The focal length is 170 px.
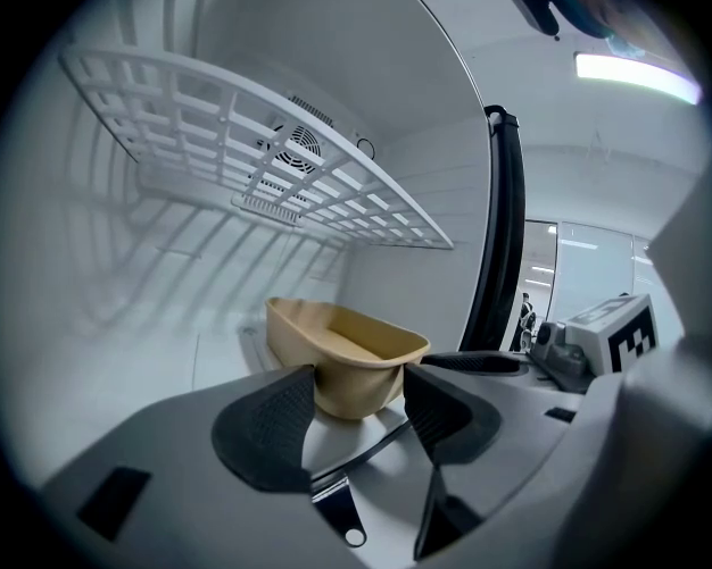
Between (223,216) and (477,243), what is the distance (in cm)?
31.6

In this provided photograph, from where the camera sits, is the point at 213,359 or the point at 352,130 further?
the point at 352,130

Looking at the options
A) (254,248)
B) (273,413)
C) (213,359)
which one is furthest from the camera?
(254,248)

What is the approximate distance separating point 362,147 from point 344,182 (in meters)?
0.247

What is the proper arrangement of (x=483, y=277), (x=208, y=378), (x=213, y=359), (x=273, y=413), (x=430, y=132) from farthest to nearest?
(x=430, y=132), (x=483, y=277), (x=213, y=359), (x=208, y=378), (x=273, y=413)

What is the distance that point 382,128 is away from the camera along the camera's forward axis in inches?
10.39

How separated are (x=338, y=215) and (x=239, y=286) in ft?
0.517

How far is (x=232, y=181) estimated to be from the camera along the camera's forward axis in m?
0.141

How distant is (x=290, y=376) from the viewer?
7.2cm

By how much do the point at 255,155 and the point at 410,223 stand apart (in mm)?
151

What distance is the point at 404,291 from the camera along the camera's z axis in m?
0.246

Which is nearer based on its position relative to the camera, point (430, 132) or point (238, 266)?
point (238, 266)

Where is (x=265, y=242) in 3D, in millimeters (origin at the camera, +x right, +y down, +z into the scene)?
(-123, -57, 215)

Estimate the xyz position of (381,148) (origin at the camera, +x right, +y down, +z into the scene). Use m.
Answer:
(0.053, -0.283, 0.298)

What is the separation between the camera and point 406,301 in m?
0.242

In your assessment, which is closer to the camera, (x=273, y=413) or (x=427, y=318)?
(x=273, y=413)

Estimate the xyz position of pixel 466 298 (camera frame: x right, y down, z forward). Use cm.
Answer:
(13.5, 1.7, 18.7)

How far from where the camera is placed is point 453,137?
0.681 ft

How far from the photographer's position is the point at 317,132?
0.221 feet

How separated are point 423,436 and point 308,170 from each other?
0.996 ft

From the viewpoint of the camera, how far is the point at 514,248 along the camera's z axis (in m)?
0.169

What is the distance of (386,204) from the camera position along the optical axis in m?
0.145

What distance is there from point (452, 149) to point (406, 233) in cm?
17.8
